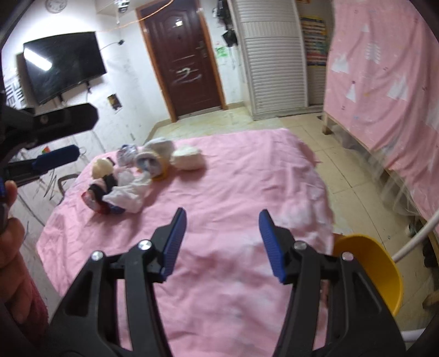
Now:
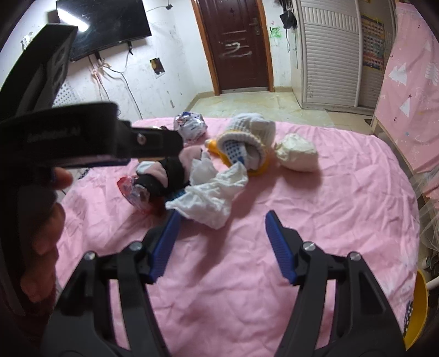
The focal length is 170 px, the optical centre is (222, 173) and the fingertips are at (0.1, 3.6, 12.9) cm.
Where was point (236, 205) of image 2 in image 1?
[148, 199]
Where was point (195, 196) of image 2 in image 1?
[117, 191]
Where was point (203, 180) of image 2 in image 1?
[125, 184]
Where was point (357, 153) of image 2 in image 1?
[241, 146]
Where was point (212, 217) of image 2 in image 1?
[130, 204]
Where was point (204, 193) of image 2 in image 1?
[123, 190]
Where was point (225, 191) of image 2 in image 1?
[137, 189]
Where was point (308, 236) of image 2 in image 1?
[188, 209]
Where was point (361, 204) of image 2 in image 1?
[236, 182]
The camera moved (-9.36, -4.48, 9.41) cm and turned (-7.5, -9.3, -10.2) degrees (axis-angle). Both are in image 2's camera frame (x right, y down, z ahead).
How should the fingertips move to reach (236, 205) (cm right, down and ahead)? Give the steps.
Match in image 1: (148, 199)
Lens distortion: too large to triangulate
Depth by eye ≈ 17.5 cm
Right of the camera = (x − centre x) × depth ÷ focal length = (236 − 222) × 17.5 ÷ 170 = 1.4 cm
Down from the camera = (y − centre y) × depth ÷ focal length = (205 − 173) × 17.5 ÷ 170 = 3.3 cm
From the fingertips = (right, down, depth) − fingertips = (1.4, 3.3, 17.5) − (0.1, 3.6, 12.9) = (1.3, -0.3, 4.6) cm
Between the fingers? no
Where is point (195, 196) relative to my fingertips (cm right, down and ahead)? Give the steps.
Match in image 1: (117, 191)
Lens distortion: too large to triangulate
Depth by eye ≈ 13.9 cm
Right of the camera = (x − centre x) × depth ÷ focal length = (195 − 222) × 13.9 ÷ 170 = -2.2 cm
Down from the camera = (y − centre y) × depth ÷ focal length = (196 − 173) × 13.9 ÷ 170 = 1.9 cm
From the fingertips = (right, down, depth) − fingertips = (-2.2, 1.9, 13.9) − (0.1, 3.6, 12.9) = (-2.3, -1.7, 1.0) cm
Between the fingers? maybe
